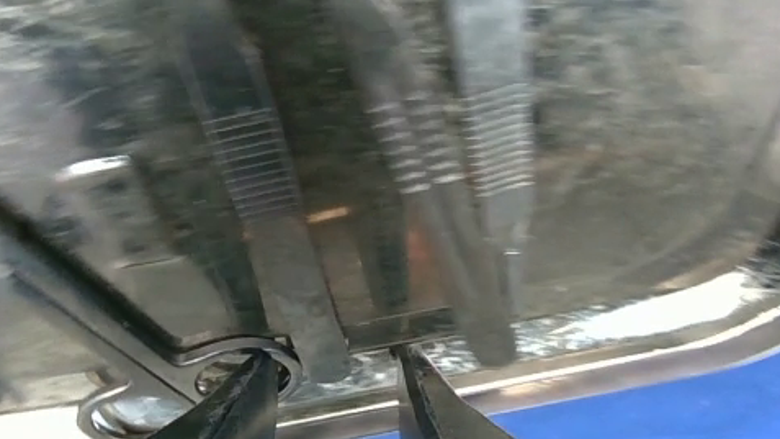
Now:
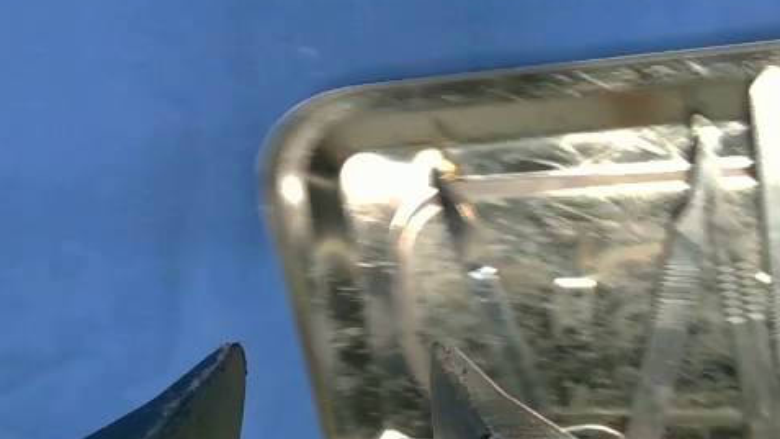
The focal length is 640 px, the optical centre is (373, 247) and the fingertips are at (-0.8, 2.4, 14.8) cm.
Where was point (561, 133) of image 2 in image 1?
out of view
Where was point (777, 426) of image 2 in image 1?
[493, 314]
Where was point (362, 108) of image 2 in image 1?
out of view
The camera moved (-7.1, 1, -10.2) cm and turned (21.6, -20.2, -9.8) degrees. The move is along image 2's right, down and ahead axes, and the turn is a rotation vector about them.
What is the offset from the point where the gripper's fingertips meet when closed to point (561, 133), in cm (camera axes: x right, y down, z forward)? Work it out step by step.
Match in image 1: out of view, so can't triangulate
Estimated depth ≈ 18.3 cm
Right of the camera = (x - centre x) * depth / focal length = (561 - 373) * 18.3 / 640 = 5.4 cm
Down from the camera = (y - centre y) * depth / focal length = (133 - 247) * 18.3 / 640 = -3.3 cm
Offset = (right, down, depth) - fingertips = (5.4, -3.3, 18.3) - (-0.8, 2.4, 14.8) = (6.2, -5.7, 3.5) cm
Between the fingers? no
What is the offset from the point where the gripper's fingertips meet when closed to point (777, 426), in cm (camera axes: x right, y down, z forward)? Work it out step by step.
Match in image 1: (493, 314)
Lens distortion: small
Without the rotation = (493, 314) rotated by (-21.6, 20.2, 9.8) degrees = (752, 666)
Shift in y = 666 - 426 = 240 px
Pixels from centre = 666 - 247 = 419 px
Depth = (focal length * move down - pixels from centre * move ahead) / shift = (640 * 1 - 419 * (-10.2)) / 240 = (640 - (-4273.8)) / 240 = 4913.8 / 240 = 20.5 cm
Right of the camera ≈ 13.1 cm
Down from the camera ≈ 5.8 cm
Offset = (right, down, depth) - fingertips = (13.1, 5.8, 20.5) - (-0.8, 2.4, 14.8) = (13.9, 3.4, 5.7) cm
Between the fingers? no
